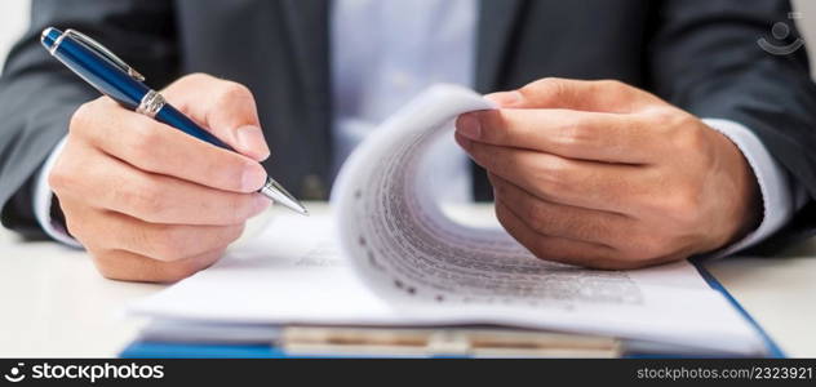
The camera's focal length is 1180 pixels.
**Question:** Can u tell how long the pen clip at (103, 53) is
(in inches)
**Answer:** I'd say 1.4 inches.

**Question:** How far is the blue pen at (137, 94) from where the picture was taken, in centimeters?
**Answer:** Somewhere near 46.7 centimeters.

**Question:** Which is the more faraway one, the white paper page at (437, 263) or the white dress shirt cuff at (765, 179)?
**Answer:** My answer is the white dress shirt cuff.

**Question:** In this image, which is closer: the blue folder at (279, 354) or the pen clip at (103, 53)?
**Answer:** It looks like the blue folder is nearer.

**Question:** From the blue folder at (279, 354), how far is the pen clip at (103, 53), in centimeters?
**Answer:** Roughly 15.8 centimeters in a straight line.

